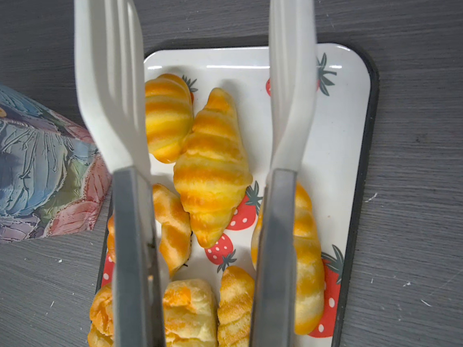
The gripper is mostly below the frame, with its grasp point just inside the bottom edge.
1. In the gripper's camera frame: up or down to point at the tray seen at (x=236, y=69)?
In the picture, up.
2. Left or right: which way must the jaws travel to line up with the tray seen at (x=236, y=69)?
Right!
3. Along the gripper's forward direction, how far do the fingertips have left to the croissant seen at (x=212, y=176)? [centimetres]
16.6 cm ahead.
